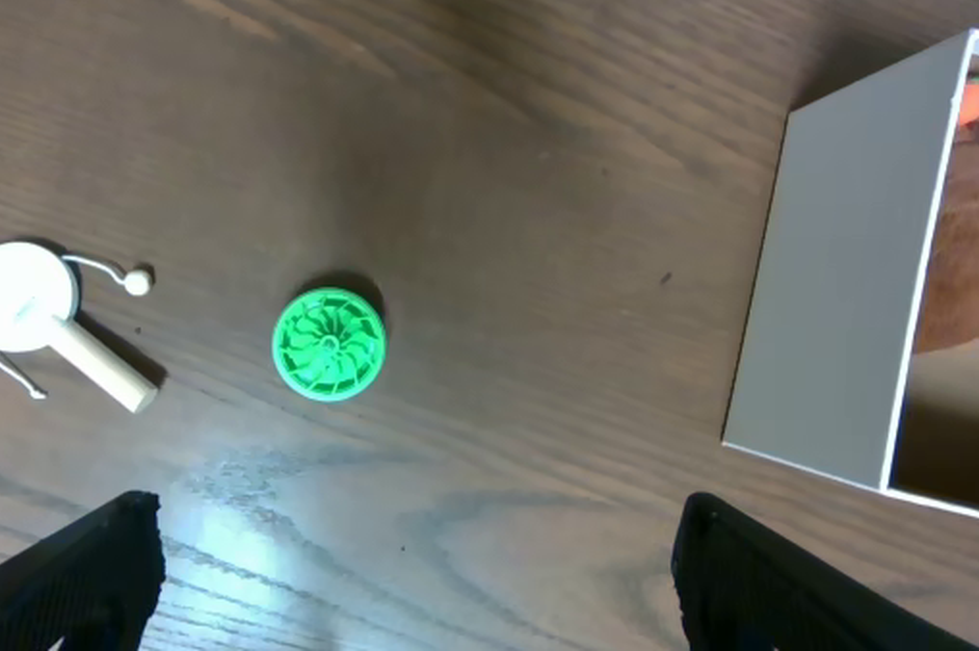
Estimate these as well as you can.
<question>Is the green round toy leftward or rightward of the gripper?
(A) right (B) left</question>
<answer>B</answer>
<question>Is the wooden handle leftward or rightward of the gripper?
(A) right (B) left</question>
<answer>B</answer>
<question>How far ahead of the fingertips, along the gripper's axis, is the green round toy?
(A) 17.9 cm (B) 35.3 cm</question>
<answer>A</answer>
